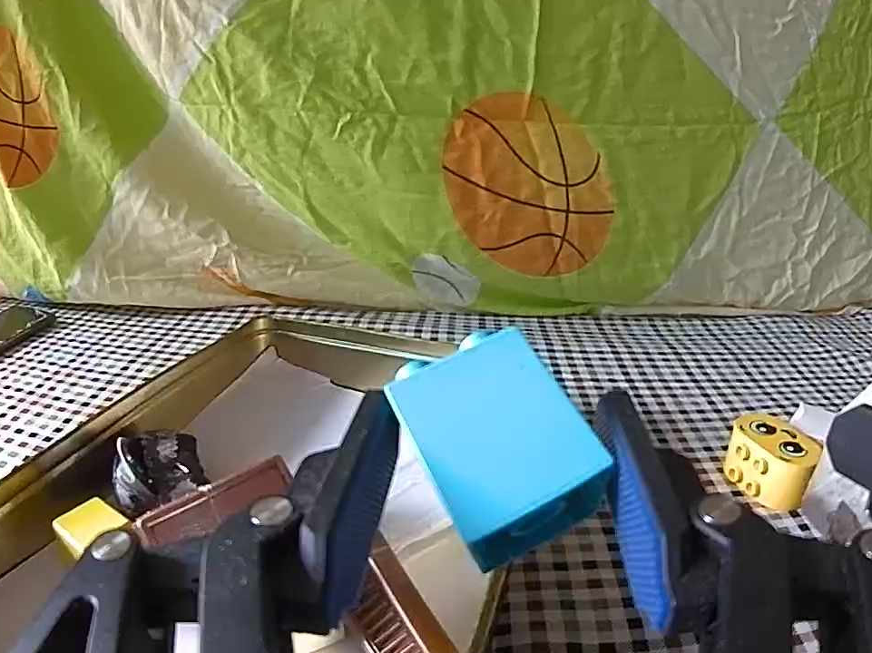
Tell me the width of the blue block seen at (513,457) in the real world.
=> 3.0cm
